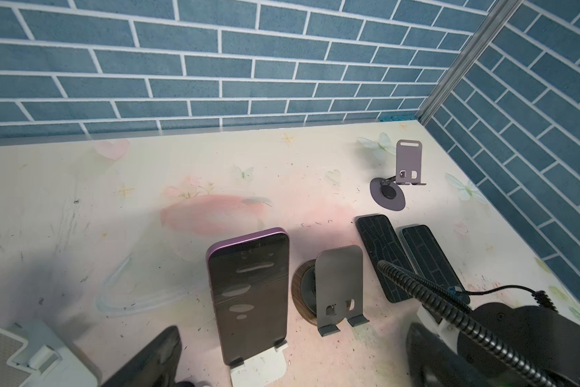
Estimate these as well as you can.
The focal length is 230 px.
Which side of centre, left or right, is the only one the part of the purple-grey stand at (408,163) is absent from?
left
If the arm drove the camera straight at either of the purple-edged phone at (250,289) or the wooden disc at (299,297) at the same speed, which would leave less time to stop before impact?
the purple-edged phone
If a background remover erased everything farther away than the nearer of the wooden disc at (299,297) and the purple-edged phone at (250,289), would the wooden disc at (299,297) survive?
no
